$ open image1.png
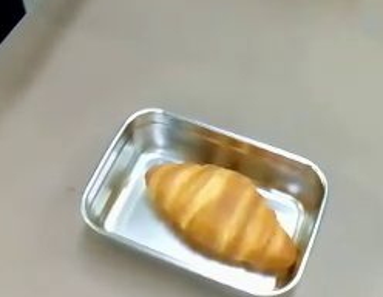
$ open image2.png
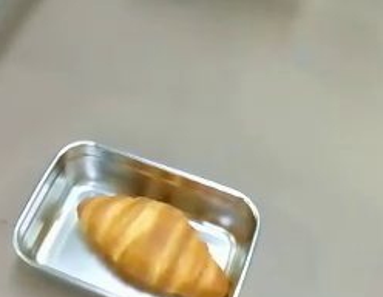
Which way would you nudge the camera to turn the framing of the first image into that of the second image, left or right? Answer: Right
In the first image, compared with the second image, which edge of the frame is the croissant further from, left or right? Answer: Left
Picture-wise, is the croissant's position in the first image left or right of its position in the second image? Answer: Right
